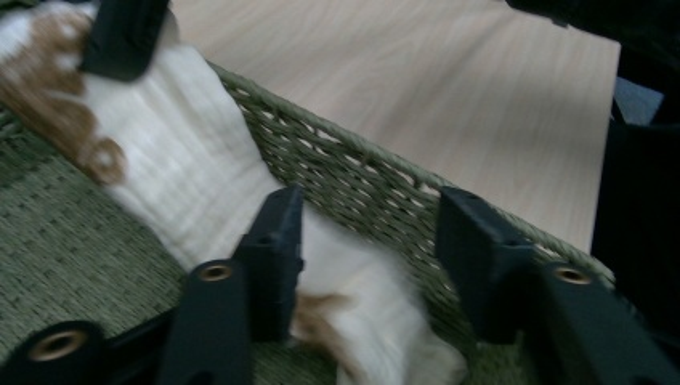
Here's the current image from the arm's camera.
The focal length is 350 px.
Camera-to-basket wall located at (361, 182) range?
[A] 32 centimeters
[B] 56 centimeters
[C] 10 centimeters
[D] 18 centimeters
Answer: [D] 18 centimeters
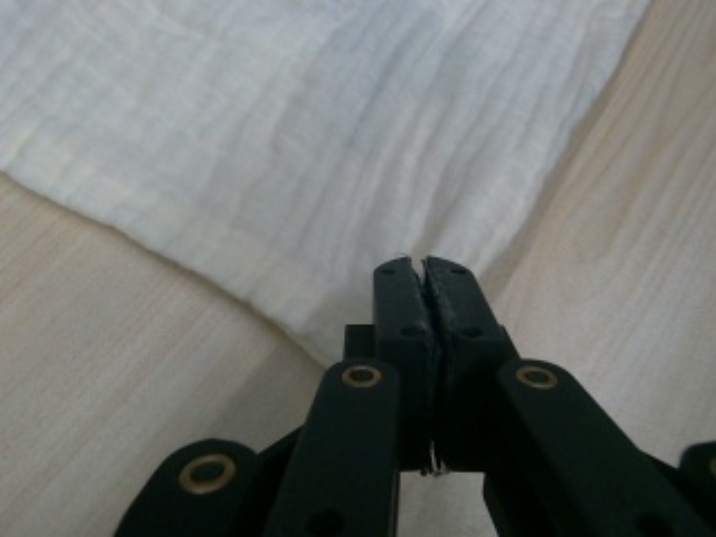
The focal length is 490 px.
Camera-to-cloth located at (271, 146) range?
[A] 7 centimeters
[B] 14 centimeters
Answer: [B] 14 centimeters
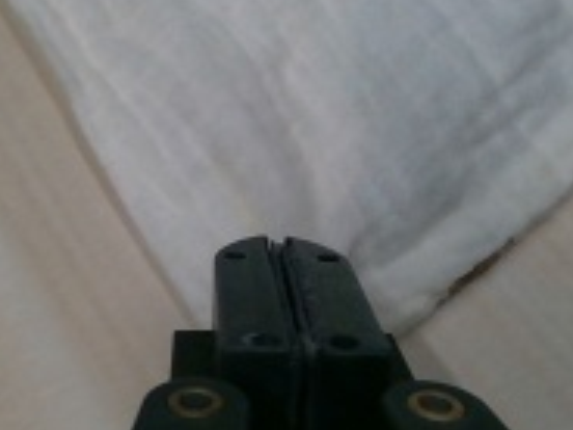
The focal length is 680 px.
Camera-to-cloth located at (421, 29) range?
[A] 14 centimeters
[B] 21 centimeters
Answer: [A] 14 centimeters
